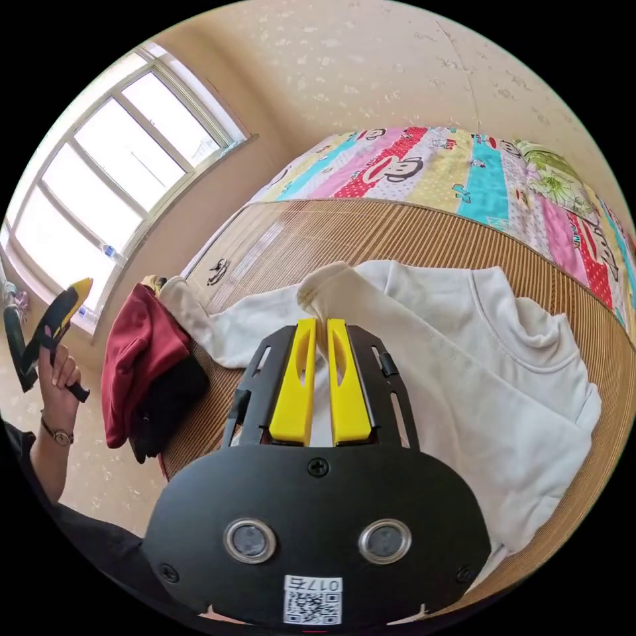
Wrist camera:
> Report the depth value at pixel x=271, y=425.
[A] 3.3 cm
[B] 11.4 cm
[C] 21.1 cm
[D] 6.1 cm
D
> How far is pixel x=329, y=183 from where the picture was taken?
[A] 128.4 cm
[B] 56.4 cm
[C] 37.4 cm
[D] 85.1 cm
B
> Is pixel x=188, y=438 out past 81 cm from the camera?
[A] No
[B] Yes
A
> I'd like the distance from the camera to pixel x=432, y=214.
[A] 57.6 cm
[B] 31.5 cm
B
> From where the camera is, is pixel x=203, y=415 the more distant one compared to pixel x=187, y=230?
[A] No
[B] Yes
A
> Guess how far pixel x=454, y=284 is from the lens.
[A] 75.8 cm
[B] 23.0 cm
[C] 41.8 cm
B
